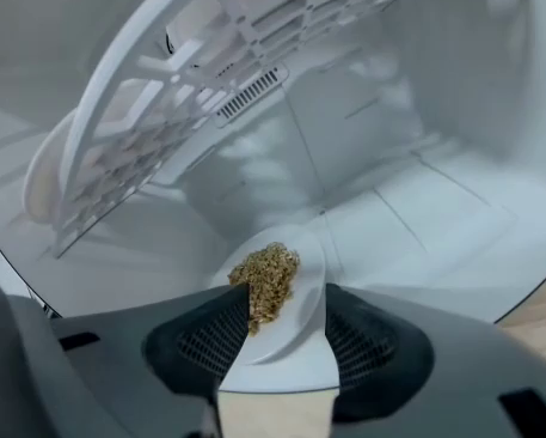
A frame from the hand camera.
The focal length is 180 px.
Input: Locate a white plate with one point.
Output: (308,283)
